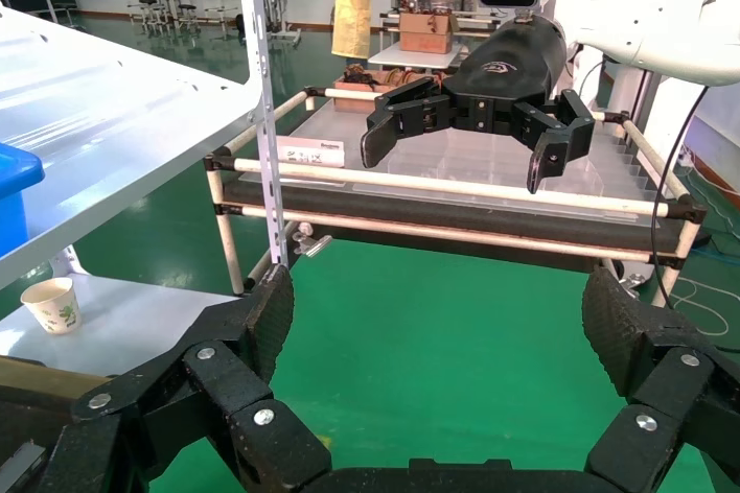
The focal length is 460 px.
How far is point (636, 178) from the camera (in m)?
1.15
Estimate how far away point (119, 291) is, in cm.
87.5
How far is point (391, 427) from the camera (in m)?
0.53
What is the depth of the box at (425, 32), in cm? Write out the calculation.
Real size ≈ 38.3 cm
Endpoints: (401, 31), (452, 34)
Apparent size = √((452 - 401)² + (34 - 31)²) = 51 px
Depth = focal length × real size / apparent size = 460 × 38.3 / 51 = 345.5 cm
